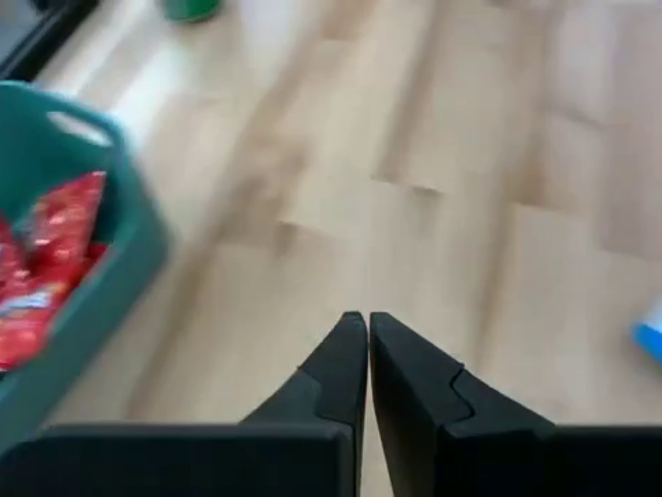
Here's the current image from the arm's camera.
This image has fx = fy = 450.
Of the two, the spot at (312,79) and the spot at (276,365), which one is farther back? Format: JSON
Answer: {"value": "spot at (312,79)"}
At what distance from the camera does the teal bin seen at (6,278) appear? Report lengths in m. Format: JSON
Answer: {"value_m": 0.249}
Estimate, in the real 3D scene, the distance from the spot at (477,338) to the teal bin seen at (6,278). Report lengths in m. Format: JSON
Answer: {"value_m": 0.262}
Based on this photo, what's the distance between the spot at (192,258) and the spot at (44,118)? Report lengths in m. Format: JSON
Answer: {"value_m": 0.121}
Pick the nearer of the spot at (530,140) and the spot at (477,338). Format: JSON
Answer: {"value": "spot at (477,338)"}
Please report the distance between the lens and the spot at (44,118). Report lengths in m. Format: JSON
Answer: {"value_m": 0.264}
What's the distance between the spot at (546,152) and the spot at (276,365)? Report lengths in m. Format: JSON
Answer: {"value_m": 0.207}
